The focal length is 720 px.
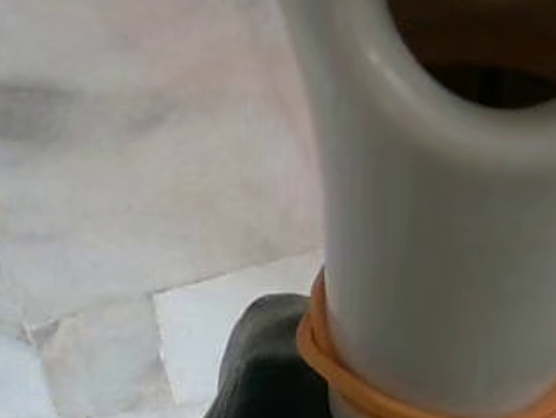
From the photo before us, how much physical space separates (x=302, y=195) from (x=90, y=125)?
8.67 inches

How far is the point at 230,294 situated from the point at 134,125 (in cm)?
18.2

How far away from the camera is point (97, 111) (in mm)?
709

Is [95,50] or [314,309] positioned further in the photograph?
[95,50]

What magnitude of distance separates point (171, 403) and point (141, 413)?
1.34 inches

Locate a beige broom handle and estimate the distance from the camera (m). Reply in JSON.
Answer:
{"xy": [458, 195], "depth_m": 0.056}

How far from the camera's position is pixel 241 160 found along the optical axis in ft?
2.184

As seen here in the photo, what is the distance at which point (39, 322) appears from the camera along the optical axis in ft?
2.413

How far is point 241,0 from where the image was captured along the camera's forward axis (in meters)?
0.664

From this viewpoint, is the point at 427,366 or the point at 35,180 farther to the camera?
the point at 35,180

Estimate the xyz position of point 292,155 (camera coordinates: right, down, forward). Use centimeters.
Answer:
(1.4, -4.7, 65.0)

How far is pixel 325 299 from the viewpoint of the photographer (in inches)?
2.41

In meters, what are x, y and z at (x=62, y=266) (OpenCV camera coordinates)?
(-0.210, 0.058, 0.728)

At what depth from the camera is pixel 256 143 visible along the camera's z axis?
0.660 meters

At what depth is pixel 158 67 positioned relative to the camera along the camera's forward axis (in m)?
0.688

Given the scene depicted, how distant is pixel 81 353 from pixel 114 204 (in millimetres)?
153

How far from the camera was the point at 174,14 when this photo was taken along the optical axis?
683mm
